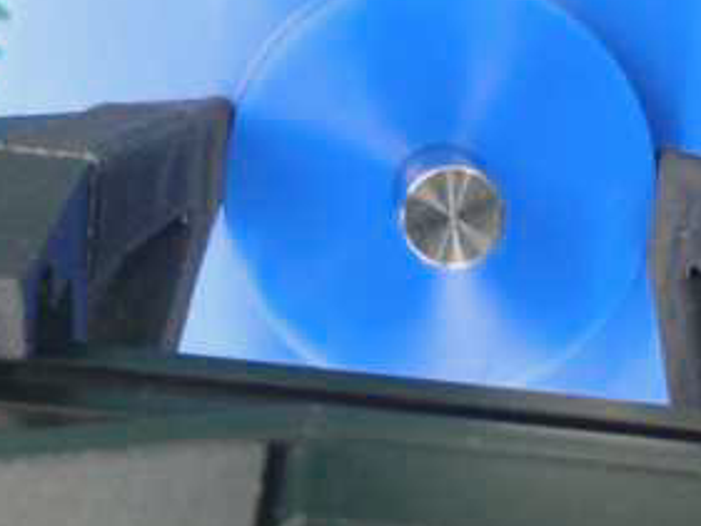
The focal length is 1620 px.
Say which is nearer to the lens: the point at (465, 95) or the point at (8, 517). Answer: The point at (8, 517)
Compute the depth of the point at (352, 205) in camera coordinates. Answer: About 17.8 centimeters
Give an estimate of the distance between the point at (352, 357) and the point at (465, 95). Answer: About 3.2 centimeters
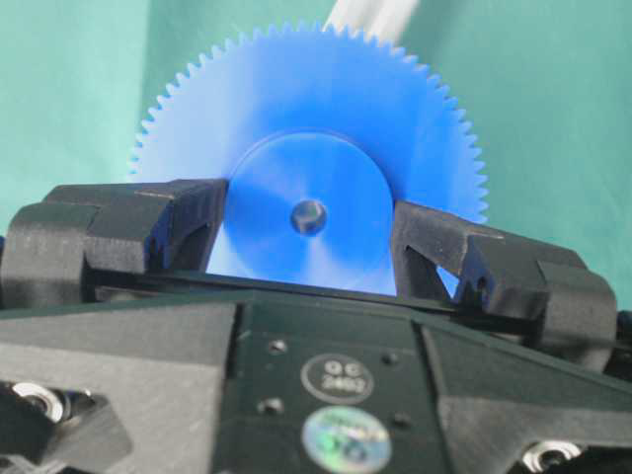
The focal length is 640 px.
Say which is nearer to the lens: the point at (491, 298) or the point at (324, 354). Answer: The point at (324, 354)
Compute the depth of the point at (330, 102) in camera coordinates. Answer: About 17.6 centimeters
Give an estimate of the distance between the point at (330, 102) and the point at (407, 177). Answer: About 3.0 centimeters
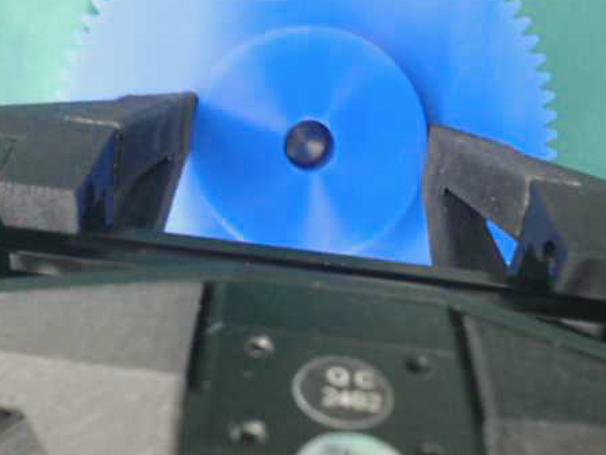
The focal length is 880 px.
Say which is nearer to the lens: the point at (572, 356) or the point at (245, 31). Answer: The point at (572, 356)
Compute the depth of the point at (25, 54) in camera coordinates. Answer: About 26.9 centimeters
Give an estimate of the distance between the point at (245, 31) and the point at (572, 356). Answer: About 10.4 centimeters
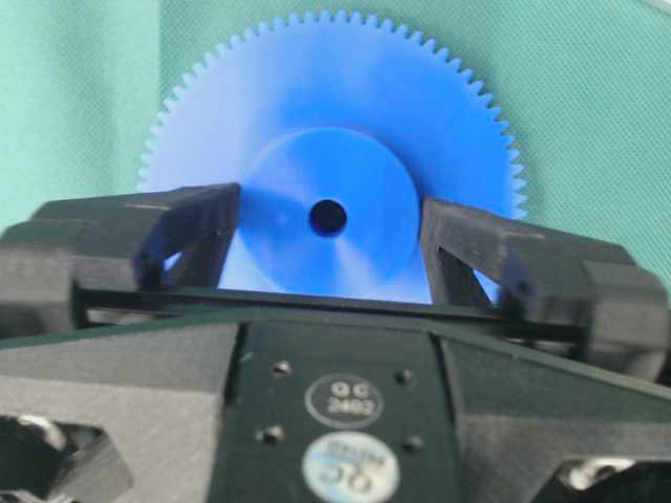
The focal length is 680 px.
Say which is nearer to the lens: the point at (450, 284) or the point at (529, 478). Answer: The point at (529, 478)
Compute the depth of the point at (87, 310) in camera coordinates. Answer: About 11.9 centimeters
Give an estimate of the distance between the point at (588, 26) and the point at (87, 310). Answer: About 15.6 centimeters
